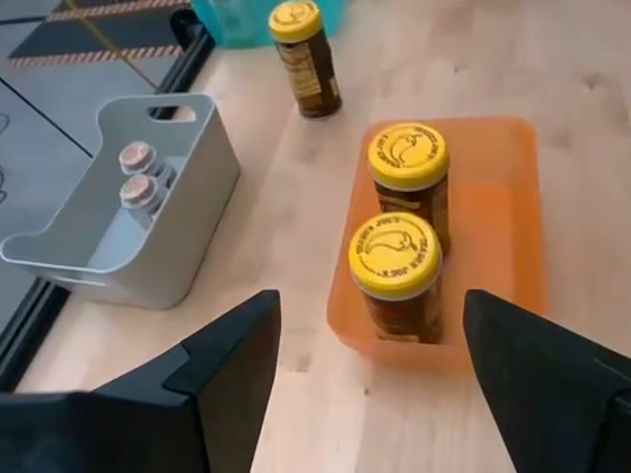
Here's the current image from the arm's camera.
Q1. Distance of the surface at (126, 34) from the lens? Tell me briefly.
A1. The z-distance from the camera to the surface at (126, 34) is 260.6cm.

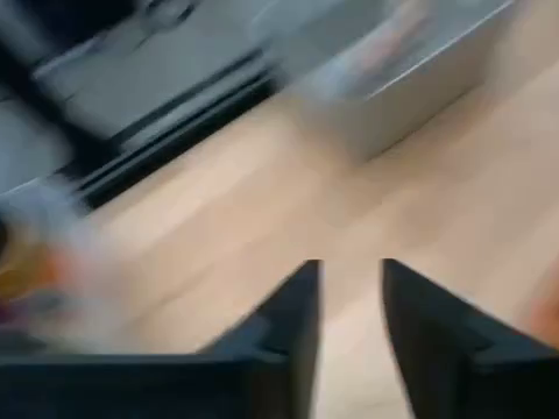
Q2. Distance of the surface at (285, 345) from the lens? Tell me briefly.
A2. The z-distance from the camera to the surface at (285, 345) is 6.0cm.

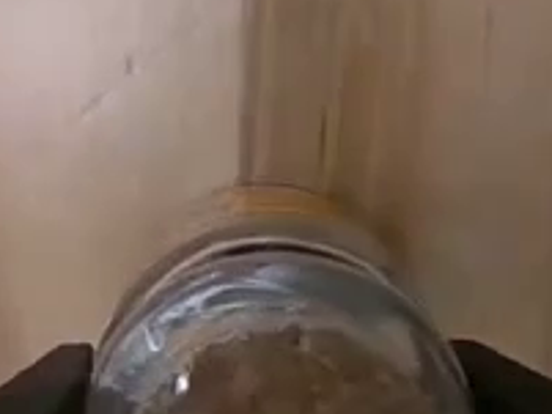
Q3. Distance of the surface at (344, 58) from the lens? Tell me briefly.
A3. The z-distance from the camera to the surface at (344, 58) is 13.1cm.

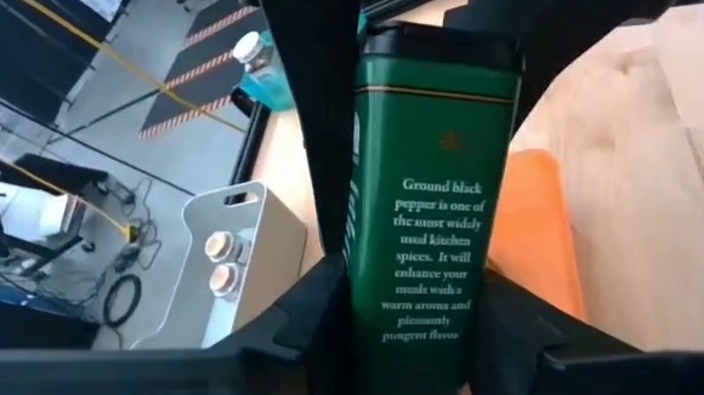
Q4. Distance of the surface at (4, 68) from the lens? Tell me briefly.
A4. The z-distance from the camera to the surface at (4, 68) is 417.0cm.

